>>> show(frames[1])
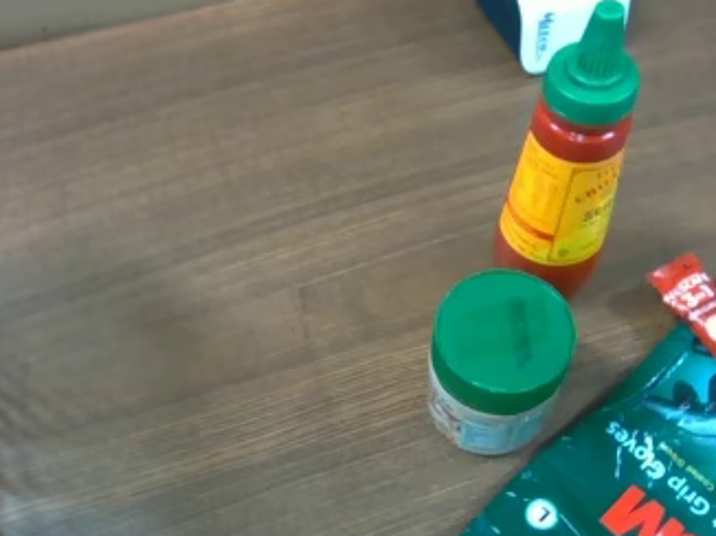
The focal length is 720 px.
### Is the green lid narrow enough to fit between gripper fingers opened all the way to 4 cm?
no

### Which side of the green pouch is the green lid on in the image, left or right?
left

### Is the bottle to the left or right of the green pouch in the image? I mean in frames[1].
left

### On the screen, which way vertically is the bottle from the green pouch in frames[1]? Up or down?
up

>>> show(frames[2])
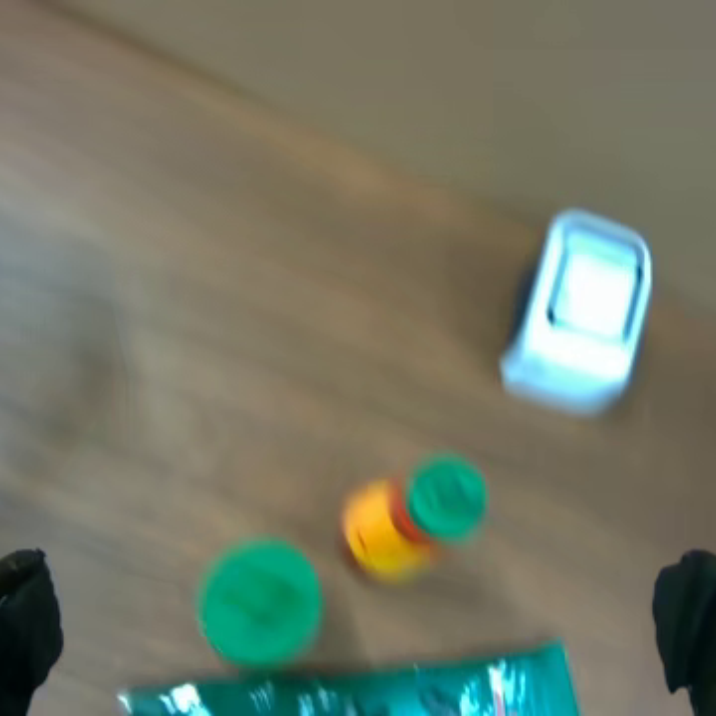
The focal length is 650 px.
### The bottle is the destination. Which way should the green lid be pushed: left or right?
right

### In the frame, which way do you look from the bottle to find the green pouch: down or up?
down

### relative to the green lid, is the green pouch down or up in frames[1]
down

